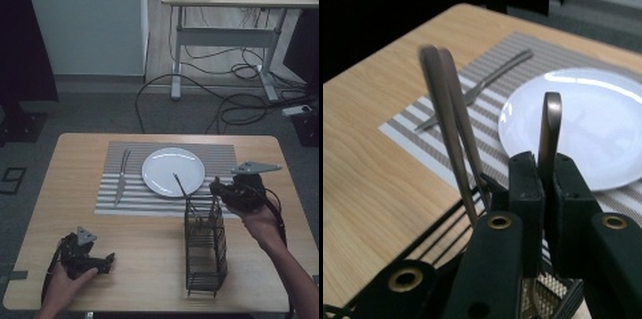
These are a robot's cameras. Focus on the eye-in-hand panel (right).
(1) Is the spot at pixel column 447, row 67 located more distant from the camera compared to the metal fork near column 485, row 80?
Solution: Nope
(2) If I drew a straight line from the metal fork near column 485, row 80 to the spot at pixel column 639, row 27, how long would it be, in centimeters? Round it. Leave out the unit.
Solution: 153
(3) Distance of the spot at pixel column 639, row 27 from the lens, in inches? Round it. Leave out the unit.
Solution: 60
